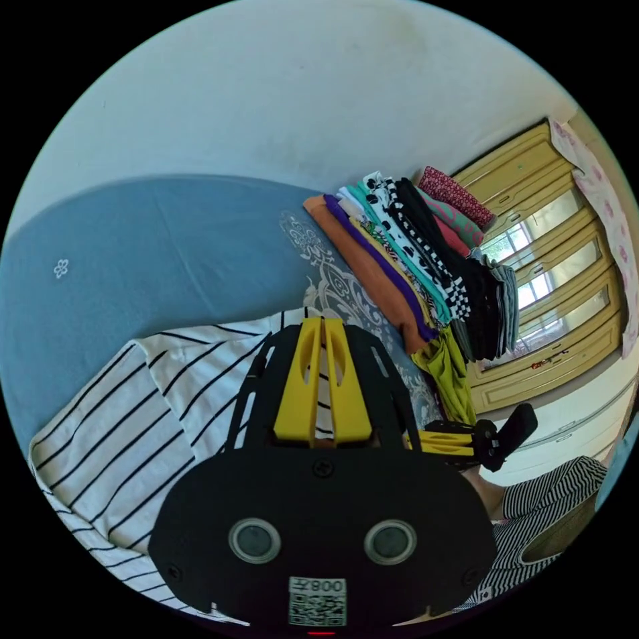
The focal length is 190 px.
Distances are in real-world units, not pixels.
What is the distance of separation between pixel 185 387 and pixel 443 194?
1.270 metres

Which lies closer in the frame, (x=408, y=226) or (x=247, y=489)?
(x=247, y=489)

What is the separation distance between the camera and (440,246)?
0.411 m

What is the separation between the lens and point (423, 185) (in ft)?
2.692

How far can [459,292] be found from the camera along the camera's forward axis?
40.2cm

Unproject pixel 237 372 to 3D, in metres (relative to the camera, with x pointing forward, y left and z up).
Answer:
(0.221, 0.104, -0.066)

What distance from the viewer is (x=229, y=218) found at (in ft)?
1.058

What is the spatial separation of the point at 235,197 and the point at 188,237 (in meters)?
0.177

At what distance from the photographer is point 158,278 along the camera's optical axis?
0.199m

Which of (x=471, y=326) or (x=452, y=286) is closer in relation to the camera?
(x=452, y=286)

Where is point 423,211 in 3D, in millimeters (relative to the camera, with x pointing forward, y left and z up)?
(402, -269, 284)

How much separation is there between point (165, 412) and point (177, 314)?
0.400 ft

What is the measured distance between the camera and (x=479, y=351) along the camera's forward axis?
2.648 ft

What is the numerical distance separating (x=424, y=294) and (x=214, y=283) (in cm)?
49.6

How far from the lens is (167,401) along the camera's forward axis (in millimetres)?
152

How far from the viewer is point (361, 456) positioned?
0.048 meters

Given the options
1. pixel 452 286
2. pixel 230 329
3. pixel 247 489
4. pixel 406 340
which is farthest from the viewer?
pixel 406 340

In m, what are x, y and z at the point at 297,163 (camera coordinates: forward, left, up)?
(0.473, 0.071, 0.490)

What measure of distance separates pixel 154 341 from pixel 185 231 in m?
0.192

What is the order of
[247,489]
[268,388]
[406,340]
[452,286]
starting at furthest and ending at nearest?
1. [406,340]
2. [452,286]
3. [268,388]
4. [247,489]

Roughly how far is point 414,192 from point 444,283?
0.253 metres

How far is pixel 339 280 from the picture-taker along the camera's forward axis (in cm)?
47.2

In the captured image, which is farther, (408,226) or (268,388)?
(408,226)
